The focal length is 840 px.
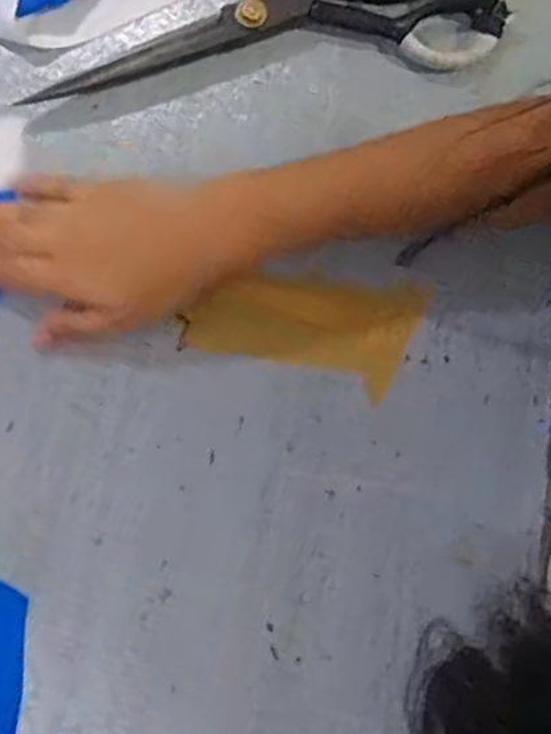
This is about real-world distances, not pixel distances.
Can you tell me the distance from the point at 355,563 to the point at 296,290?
143mm

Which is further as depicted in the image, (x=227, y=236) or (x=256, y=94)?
(x=256, y=94)

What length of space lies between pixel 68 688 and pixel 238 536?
0.359 feet

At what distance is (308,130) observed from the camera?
0.483m

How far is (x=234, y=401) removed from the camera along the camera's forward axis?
0.450m

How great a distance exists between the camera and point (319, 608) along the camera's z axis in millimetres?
440

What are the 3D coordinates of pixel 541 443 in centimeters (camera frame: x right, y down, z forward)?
(13.5, 3.7, 44.5)

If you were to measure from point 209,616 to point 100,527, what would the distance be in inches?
2.77

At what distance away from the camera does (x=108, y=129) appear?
0.474 meters

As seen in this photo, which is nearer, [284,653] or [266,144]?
[284,653]

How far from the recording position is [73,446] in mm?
451

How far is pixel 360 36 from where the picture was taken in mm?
472

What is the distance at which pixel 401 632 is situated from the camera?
43.8 centimetres

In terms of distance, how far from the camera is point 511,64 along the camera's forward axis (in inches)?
18.39

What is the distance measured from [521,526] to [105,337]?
233 mm

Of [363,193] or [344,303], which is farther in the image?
[344,303]

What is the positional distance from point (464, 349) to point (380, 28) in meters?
0.193

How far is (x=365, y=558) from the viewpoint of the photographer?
44.2cm

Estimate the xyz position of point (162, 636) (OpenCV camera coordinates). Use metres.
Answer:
(-0.057, 0.132, 0.442)

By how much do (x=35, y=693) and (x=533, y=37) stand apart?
442 mm

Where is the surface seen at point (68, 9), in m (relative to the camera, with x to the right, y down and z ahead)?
(-0.126, -0.216, 0.479)
